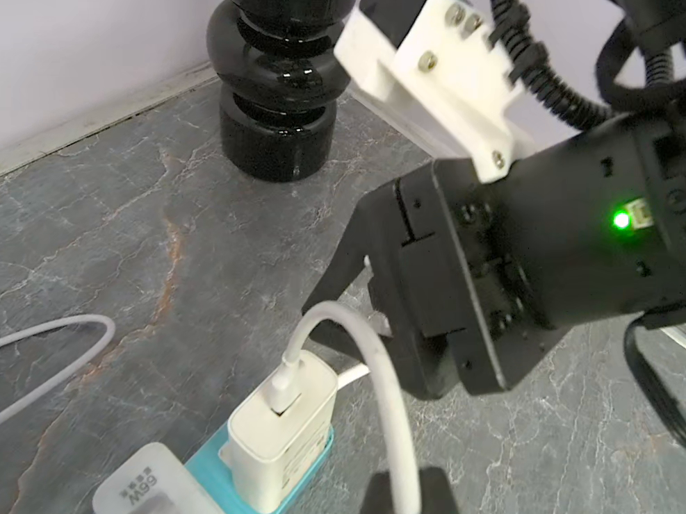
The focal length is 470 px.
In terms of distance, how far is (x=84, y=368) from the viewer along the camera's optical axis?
0.289 metres

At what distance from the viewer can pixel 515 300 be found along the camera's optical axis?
0.429 ft

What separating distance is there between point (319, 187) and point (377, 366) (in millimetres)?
301

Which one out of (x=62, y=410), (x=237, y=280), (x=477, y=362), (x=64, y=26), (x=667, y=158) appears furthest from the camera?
(x=64, y=26)

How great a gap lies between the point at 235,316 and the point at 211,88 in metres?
0.219

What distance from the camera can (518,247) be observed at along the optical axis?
0.417 ft

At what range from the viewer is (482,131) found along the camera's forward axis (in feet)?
0.449

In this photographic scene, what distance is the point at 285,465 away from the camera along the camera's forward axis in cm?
21.1

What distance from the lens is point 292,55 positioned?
1.015ft

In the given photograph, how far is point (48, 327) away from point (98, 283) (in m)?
0.036

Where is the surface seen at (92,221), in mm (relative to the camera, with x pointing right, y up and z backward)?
(-170, 24, -342)

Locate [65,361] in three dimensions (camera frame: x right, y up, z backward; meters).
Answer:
(-0.156, -0.055, -0.290)

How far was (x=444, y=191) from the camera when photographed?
0.119m

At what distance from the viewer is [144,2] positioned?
1.304 ft

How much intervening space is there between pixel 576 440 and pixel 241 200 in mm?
293

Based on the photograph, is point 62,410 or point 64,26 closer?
point 62,410

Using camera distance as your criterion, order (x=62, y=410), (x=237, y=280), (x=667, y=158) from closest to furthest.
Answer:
(x=667, y=158), (x=62, y=410), (x=237, y=280)

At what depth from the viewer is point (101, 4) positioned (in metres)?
0.374

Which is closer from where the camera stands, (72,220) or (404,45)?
(404,45)

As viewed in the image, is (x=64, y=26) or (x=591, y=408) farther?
(x=64, y=26)

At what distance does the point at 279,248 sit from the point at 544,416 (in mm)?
219

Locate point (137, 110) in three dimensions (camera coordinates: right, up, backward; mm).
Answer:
(-170, 117, -410)

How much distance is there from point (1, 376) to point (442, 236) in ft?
0.895
